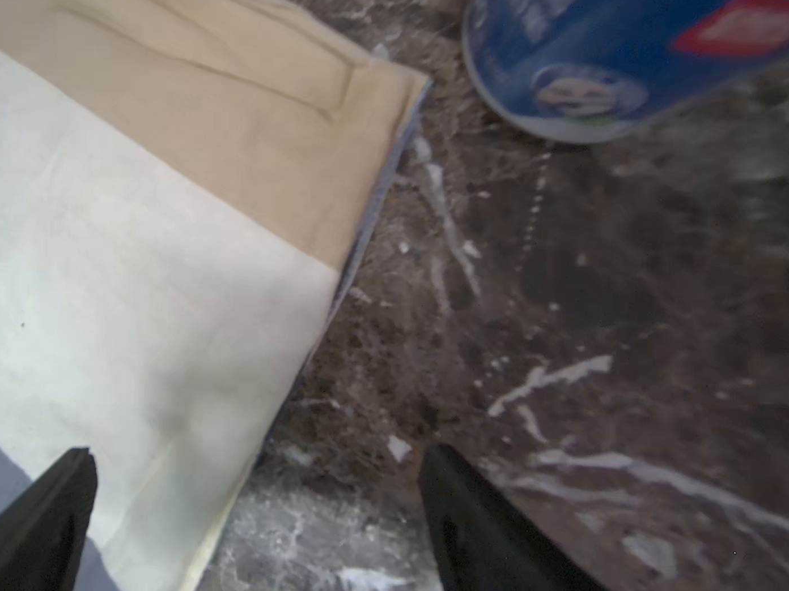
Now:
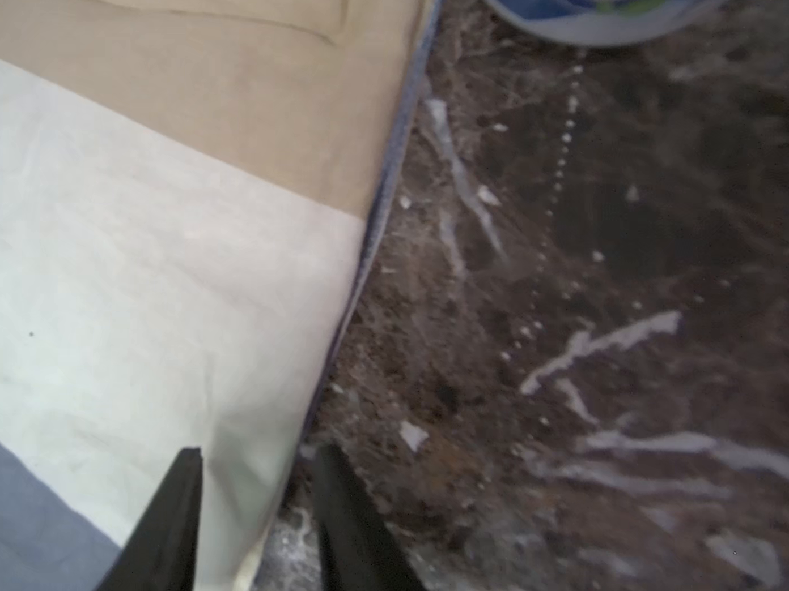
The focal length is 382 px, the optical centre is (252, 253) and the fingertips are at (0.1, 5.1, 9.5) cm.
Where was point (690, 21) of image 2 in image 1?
[628, 133]
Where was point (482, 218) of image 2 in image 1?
[466, 267]
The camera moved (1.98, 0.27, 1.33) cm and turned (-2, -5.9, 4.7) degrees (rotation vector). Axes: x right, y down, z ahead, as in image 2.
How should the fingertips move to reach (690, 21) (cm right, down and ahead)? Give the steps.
Match in image 1: (628, 133)
Lens distortion: small, but non-square pixels can throw off triangulation
Depth ≈ 8.3 cm
Right of the camera ≈ 9.6 cm
Down from the camera ≈ -4.7 cm
From the fingertips = (right, down, depth) - fingertips = (9.6, -4.7, 8.3) - (0.1, 5.1, 9.5) = (9.5, -9.8, -1.2) cm
Would closing now pinch that exact spot? no
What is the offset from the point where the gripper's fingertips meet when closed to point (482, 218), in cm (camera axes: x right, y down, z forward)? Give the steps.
Match in image 1: (466, 267)
Lens distortion: small
Without the rotation = (466, 267) rotated by (2, 5.9, -4.7) degrees = (521, 234)
Disparity in x = 521 - 482 = 39 px
Pixels from centre = 521 - 252 = 269 px
Depth = (focal length · move right - pixels from centre · move ahead) / disparity = (382 · 1.98 - 269 · 1.33) / 39 = (756.36 - 357.77) / 39 = 398.59 / 39 = 10.2 cm
Right of the camera = (x - centre x) · depth / focal length = (482 - 252) · 10.2 / 382 = 6.1 cm
Down from the camera = (y - centre y) · depth / focal length = (218 - 253) · 10.2 / 382 = -0.9 cm
From the fingertips = (right, down, depth) - fingertips = (6.1, -0.9, 10.2) - (0.1, 5.1, 9.5) = (6.0, -6.0, 0.7) cm
Would closing now pinch that exact spot? no
